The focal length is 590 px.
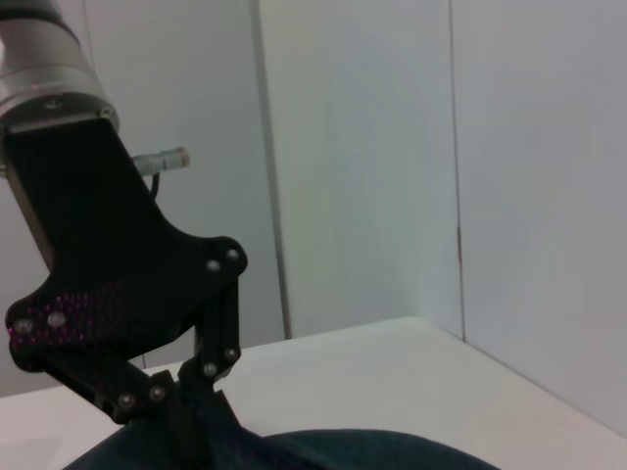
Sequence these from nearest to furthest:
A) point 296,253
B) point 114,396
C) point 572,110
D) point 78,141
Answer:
point 114,396
point 78,141
point 572,110
point 296,253

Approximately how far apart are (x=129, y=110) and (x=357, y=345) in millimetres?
899

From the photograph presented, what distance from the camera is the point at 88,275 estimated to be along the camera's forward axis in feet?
0.665

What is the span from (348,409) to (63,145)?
450 mm

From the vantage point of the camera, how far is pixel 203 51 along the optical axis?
4.560 feet

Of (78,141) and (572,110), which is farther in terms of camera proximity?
(572,110)

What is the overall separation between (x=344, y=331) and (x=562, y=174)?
37.1 cm

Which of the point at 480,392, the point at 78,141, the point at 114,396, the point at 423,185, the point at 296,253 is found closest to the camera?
the point at 114,396

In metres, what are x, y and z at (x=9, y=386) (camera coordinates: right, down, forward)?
(-0.756, 0.362, 1.457)

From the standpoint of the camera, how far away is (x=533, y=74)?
1.838 feet

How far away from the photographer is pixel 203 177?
1444 mm

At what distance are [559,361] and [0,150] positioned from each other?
1.754 feet

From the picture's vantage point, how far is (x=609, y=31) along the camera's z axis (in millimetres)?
476

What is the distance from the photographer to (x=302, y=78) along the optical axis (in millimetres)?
1124

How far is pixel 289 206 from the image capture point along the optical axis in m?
1.340

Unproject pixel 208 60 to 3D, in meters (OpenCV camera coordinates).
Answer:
(-0.262, -0.416, 1.396)

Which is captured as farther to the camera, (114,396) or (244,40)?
(244,40)

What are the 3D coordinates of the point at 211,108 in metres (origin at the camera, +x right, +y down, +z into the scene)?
(-0.259, -0.309, 1.418)

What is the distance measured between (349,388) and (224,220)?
895 mm

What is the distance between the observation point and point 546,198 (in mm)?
573

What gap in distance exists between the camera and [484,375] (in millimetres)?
657

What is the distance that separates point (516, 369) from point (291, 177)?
74.4 centimetres

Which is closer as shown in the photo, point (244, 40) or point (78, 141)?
point (78, 141)
